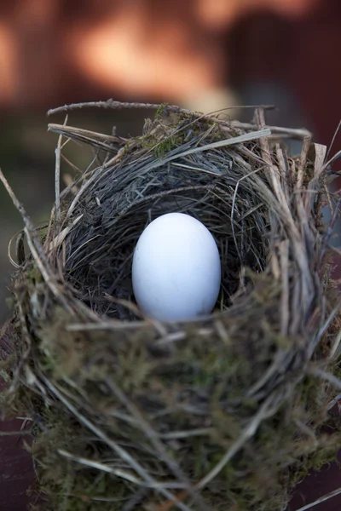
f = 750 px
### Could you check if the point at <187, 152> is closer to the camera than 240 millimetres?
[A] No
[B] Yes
A

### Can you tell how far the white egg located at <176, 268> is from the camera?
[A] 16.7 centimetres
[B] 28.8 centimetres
B

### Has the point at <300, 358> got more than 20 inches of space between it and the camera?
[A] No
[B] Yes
A

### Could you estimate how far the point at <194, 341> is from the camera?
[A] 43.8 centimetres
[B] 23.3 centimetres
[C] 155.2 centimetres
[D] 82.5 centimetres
B

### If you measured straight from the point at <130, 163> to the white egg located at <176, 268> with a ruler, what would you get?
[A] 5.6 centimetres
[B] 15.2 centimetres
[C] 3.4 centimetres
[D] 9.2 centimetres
A

